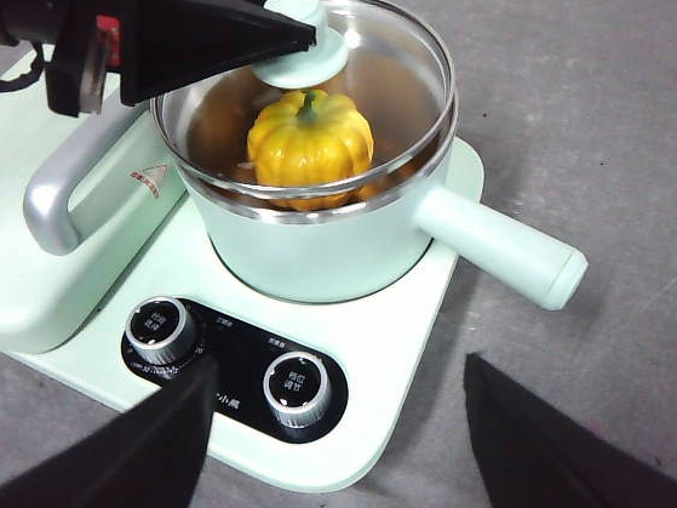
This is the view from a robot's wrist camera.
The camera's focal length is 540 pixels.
Q: Could you figure out which of the surface at (526, 136) and the pumpkin at (310, 138) is farther away?
A: the surface at (526, 136)
Q: Looking at this photo, what's the depth of the surface at (147, 87)?
A: roughly 0.244 m
Q: Roughly how far is the surface at (391, 234) from the pumpkin at (310, 138) in the actual scene?
A: roughly 0.086 m
Q: Compare the depth of the surface at (675, 319) and the surface at (391, 234). Which is farther?
A: the surface at (675, 319)
Q: What distance separates the surface at (314, 0) from the camera?
A: roughly 0.264 m
